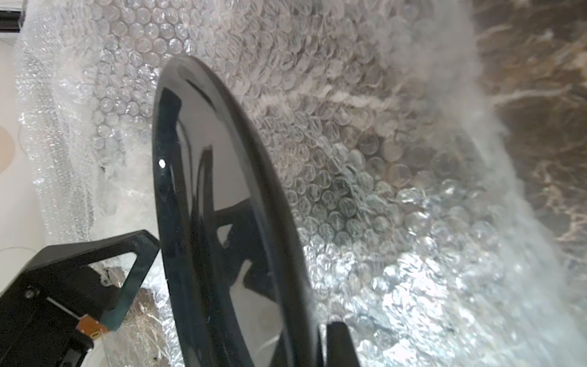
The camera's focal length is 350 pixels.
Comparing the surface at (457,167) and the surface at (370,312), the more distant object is the surface at (370,312).
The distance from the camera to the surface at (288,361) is 8 cm.
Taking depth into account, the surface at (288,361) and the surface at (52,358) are 21 cm apart.
